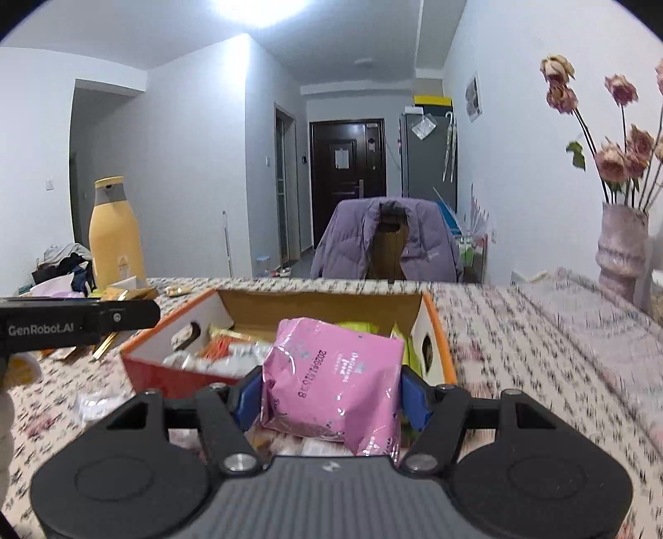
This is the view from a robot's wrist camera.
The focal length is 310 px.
How far off is the pink packet from whoever took this picture?
=> 0.128 m.
Measured side to side, is the pink packet larger than 0.024 m?
=> Yep.
what is distance between the cardboard box at <252, 313> and the yellow bottle at <114, 225>
=> 0.442 m.
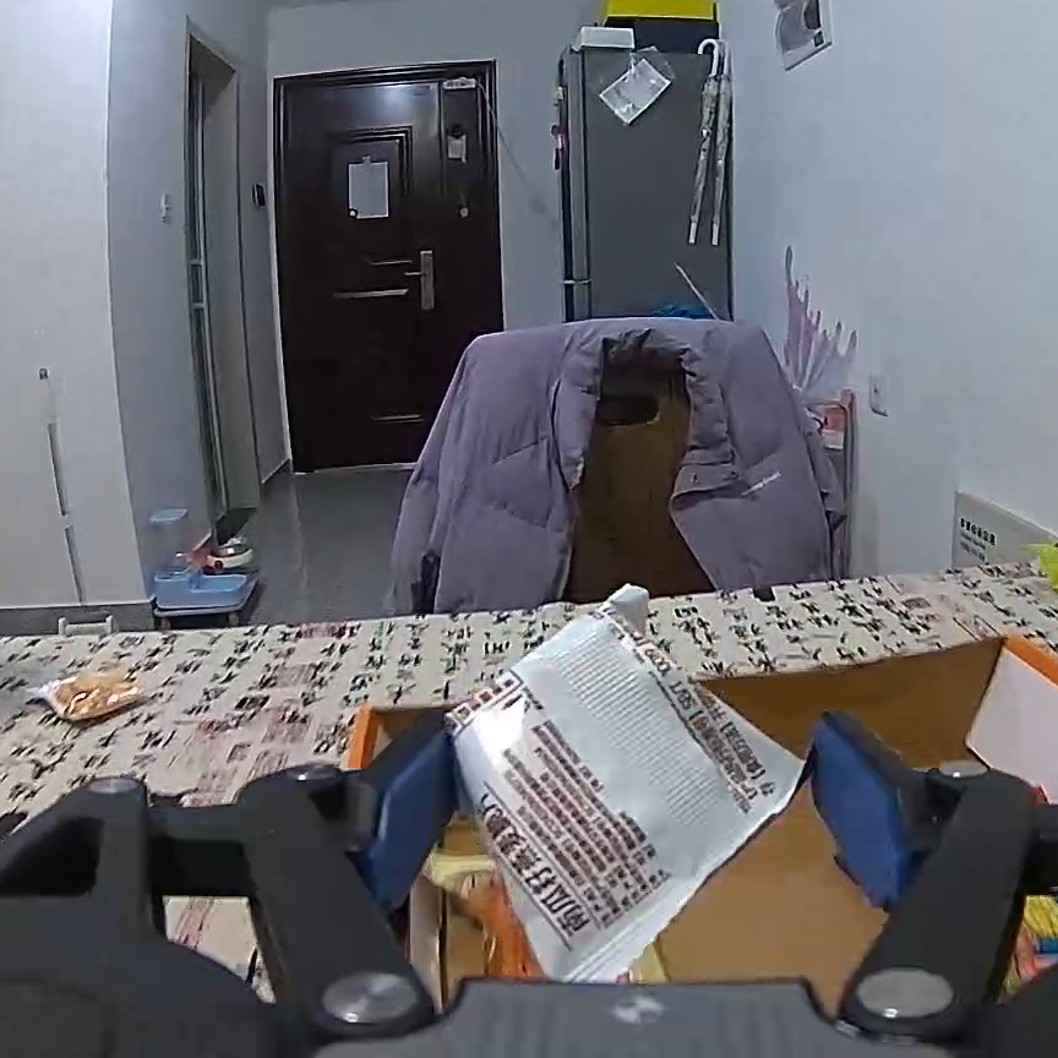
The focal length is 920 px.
How far off is the purple jacket from whoever took this picture?
=> 1.213 m.
Measured side to side, is the white packet at <610, 781> larger than 0.027 m?
=> Yep.
what is distance between the white packet at <610, 781> and the purple jacket at <487, 505>
=> 1.094 m.
